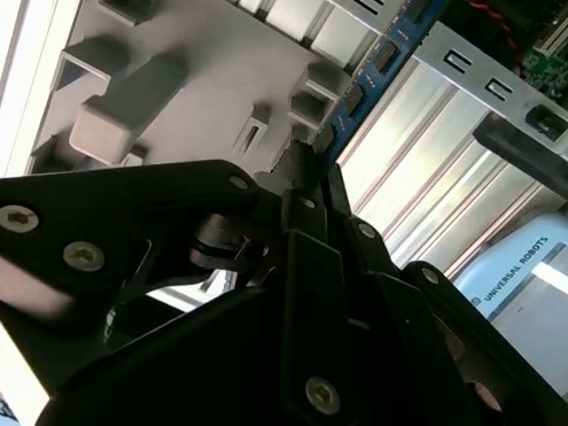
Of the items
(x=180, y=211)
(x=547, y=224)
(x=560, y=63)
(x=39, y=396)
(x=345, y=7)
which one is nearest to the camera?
(x=39, y=396)

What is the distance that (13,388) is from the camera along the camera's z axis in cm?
7.1

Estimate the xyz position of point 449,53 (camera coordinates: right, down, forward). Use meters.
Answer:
(0.066, -0.064, 0.182)

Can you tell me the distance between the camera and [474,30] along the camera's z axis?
0.192 metres

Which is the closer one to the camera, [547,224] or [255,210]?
[255,210]

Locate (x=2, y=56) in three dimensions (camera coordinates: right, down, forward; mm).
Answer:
(-226, -125, 357)

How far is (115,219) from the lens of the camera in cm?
8.6

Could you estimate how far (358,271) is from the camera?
112 millimetres

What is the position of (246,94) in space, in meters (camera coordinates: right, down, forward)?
(-0.030, -0.094, 0.362)

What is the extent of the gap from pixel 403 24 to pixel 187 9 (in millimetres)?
233

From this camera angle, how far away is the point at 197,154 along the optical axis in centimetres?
38.8

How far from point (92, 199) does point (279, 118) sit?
29.4 centimetres

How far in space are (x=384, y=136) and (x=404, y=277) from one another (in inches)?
10.72

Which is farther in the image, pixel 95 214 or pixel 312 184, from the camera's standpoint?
pixel 312 184

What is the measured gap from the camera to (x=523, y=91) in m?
0.188

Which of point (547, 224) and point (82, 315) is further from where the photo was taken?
point (547, 224)

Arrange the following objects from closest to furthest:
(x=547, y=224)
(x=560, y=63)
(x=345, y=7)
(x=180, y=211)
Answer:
1. (x=180, y=211)
2. (x=345, y=7)
3. (x=560, y=63)
4. (x=547, y=224)

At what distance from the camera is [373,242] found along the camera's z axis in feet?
0.416

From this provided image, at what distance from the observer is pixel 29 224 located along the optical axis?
0.248 ft

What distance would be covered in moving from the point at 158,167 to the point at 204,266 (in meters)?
0.027

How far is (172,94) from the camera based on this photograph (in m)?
0.327

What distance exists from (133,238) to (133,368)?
31 mm

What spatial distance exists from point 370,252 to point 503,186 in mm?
327
